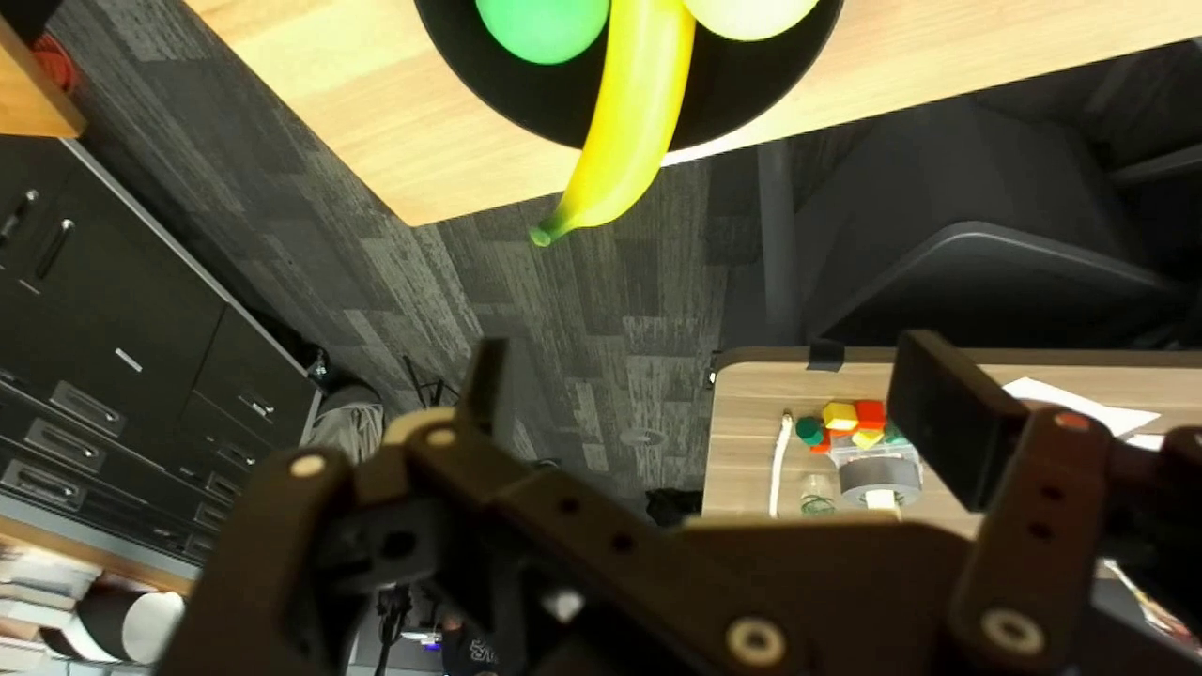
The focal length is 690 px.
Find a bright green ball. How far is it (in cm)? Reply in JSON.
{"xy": [545, 29], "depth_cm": 29.4}
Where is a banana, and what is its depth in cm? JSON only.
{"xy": [611, 151], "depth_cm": 30.9}
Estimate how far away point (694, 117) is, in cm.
33.9
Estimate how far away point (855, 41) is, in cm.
35.2
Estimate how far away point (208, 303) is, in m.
1.983
